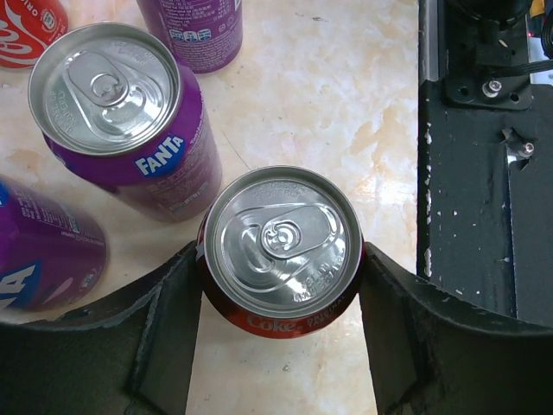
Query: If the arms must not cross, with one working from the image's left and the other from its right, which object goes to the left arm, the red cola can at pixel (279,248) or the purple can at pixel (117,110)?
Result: the purple can
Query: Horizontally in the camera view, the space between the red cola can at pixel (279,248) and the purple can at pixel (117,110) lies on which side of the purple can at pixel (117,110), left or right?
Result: right
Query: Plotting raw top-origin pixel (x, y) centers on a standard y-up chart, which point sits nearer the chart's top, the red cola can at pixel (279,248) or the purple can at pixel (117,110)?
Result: the red cola can
